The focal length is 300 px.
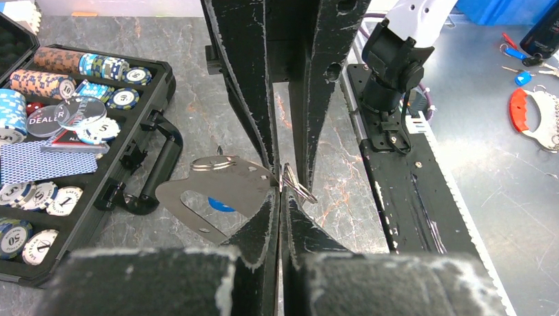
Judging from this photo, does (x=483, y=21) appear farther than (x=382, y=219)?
Yes

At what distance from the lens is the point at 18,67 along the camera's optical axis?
44.1 cm

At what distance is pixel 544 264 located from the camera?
39.0cm

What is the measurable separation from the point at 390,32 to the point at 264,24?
34.5cm

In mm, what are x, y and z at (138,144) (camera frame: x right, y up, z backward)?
(-186, 17, -397)

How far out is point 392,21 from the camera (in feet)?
1.29

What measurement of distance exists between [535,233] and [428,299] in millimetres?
528

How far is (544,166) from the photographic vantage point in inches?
18.95

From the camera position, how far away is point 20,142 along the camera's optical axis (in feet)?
1.17

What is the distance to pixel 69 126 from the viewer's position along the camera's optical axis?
1.221 ft

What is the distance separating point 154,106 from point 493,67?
0.67 meters

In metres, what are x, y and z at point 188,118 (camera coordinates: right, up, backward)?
(-0.146, 0.064, -0.481)

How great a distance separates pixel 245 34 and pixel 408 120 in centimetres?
46.2

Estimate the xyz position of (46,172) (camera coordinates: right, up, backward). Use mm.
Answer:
(-264, -16, -340)

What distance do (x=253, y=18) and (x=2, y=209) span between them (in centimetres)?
36.9

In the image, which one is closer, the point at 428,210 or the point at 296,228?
the point at 296,228

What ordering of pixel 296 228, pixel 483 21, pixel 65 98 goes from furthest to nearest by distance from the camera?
pixel 483 21 → pixel 65 98 → pixel 296 228

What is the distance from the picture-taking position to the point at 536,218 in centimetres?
42.8

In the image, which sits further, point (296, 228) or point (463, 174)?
point (463, 174)

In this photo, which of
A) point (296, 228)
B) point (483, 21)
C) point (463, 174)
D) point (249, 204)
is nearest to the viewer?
point (296, 228)

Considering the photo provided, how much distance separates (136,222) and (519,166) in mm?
588

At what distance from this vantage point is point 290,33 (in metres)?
0.15

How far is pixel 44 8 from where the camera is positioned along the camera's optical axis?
2.047ft
